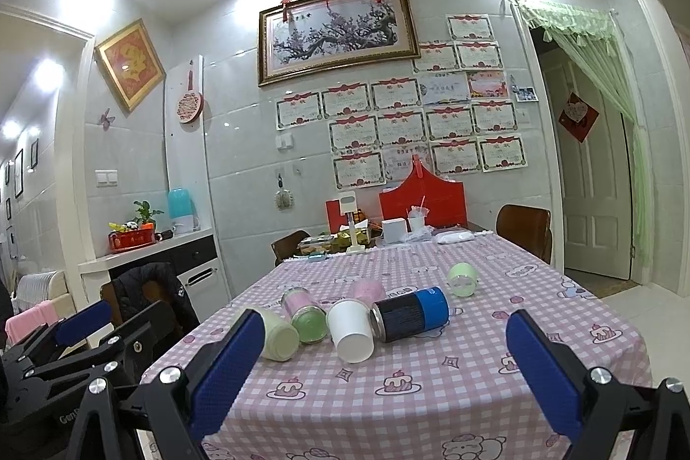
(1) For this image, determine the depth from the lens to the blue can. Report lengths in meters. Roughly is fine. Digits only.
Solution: 0.44
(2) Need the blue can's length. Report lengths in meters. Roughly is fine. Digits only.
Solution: 0.12
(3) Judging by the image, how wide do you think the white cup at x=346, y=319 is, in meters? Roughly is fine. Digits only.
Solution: 0.06
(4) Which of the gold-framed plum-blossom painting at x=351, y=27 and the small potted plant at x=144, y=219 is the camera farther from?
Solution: gold-framed plum-blossom painting
